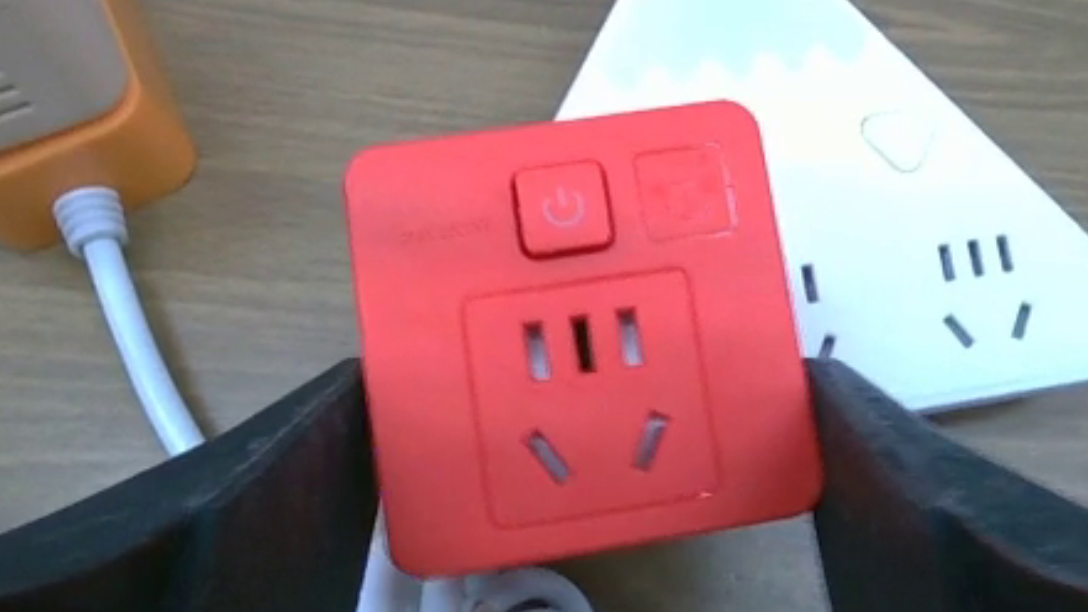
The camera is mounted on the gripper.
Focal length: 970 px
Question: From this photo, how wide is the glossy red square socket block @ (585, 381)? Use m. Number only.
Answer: 0.057

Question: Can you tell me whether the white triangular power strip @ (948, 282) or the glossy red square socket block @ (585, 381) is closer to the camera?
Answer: glossy red square socket block

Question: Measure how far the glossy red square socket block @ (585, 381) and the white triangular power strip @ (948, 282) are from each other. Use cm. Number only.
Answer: 9.5

